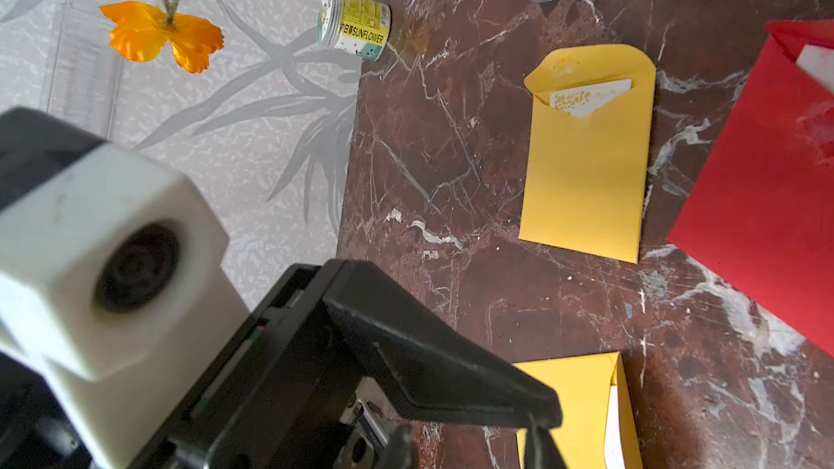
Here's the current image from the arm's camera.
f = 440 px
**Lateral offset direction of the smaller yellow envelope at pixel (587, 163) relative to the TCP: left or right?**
right

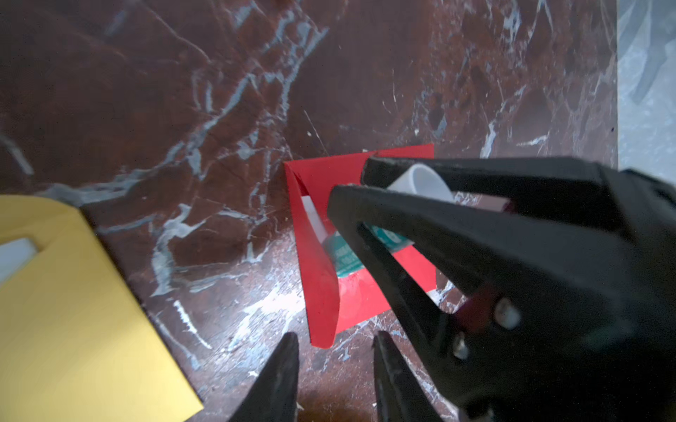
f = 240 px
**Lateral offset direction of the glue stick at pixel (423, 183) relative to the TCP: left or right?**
right

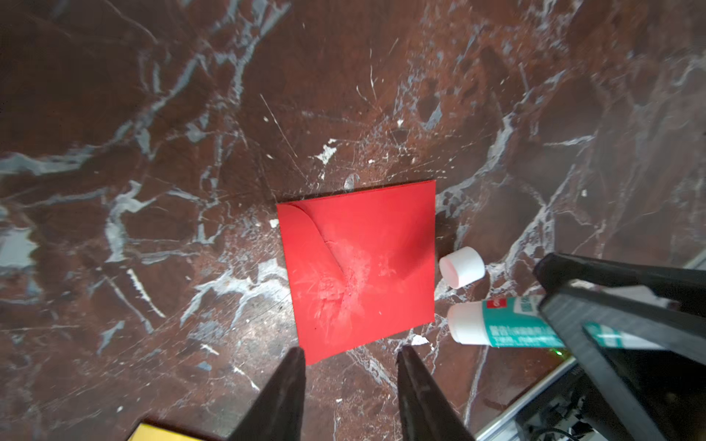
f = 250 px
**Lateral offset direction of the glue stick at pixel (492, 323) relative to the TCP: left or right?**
right

